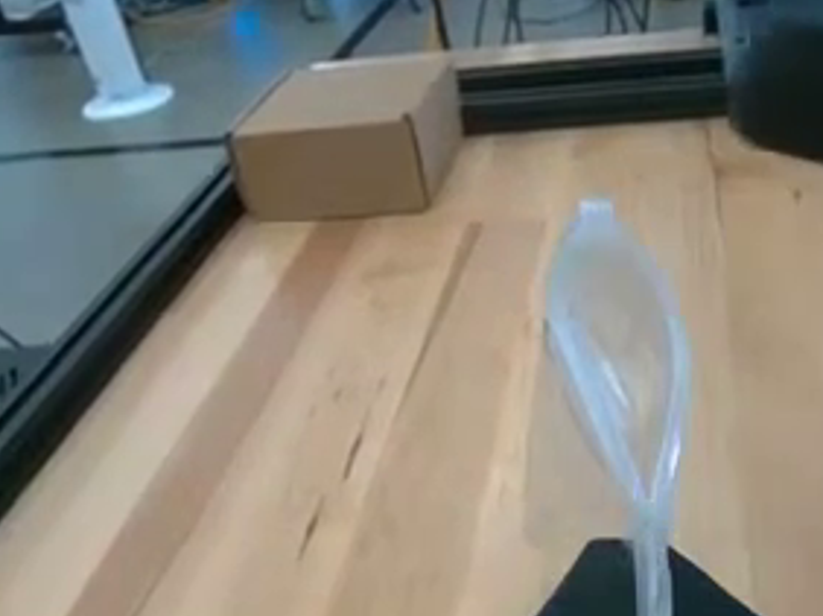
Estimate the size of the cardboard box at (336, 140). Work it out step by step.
Actual span ≈ 13.1 cm
Edges: (231, 151), (460, 128)
Span in the image = √((460 − 231)² + (151 − 128)²) = 230 px
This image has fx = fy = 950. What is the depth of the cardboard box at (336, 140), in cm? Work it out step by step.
Depth = focal length × actual span / span in the image = 950 × 13.1 / 230 = 54.1 cm
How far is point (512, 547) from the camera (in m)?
0.31
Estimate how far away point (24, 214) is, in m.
2.52
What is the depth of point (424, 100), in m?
0.51
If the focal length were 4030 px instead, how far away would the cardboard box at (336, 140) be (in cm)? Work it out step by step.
Depth = focal length × actual span / span in the image = 4030 × 13.1 / 230 = 229.5 cm
